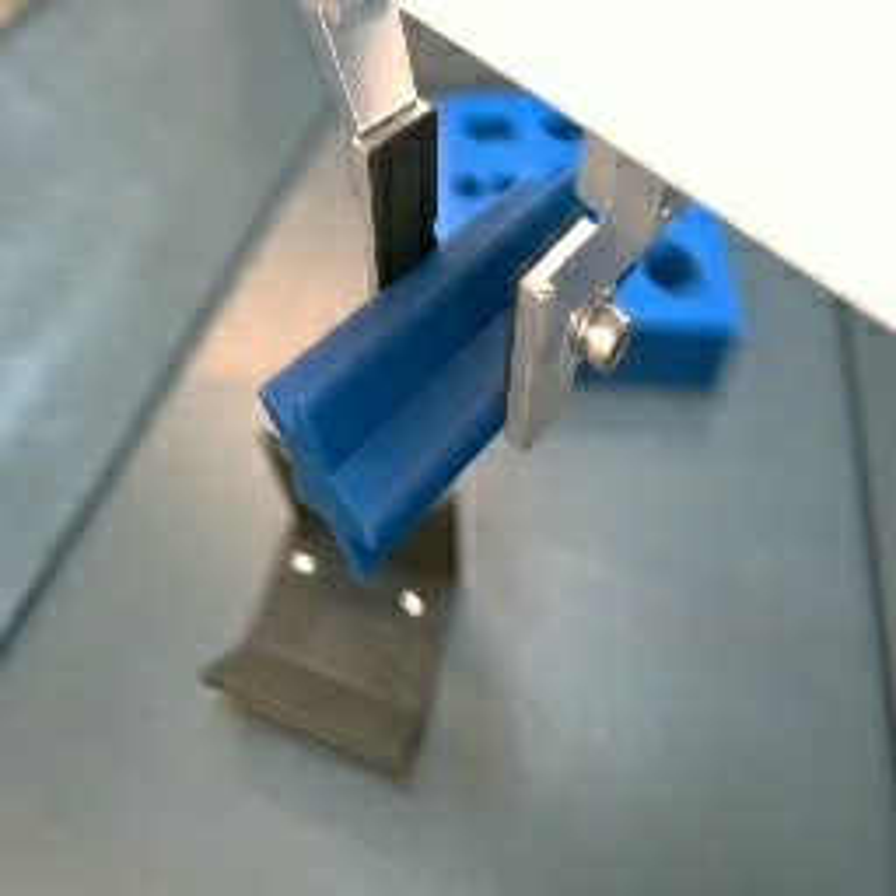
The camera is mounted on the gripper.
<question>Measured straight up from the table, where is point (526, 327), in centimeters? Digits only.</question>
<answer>24.7</answer>
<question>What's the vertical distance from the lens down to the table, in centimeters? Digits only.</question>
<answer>32.7</answer>
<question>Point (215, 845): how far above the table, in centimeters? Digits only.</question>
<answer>0.0</answer>
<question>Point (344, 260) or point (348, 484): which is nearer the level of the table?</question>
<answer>point (344, 260)</answer>
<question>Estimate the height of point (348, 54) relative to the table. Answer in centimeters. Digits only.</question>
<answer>26.9</answer>
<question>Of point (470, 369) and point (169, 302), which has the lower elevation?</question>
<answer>point (169, 302)</answer>
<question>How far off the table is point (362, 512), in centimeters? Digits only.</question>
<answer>22.7</answer>
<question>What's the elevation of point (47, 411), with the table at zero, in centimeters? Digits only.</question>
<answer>4.1</answer>
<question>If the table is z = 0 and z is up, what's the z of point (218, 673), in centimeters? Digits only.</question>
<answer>3.5</answer>
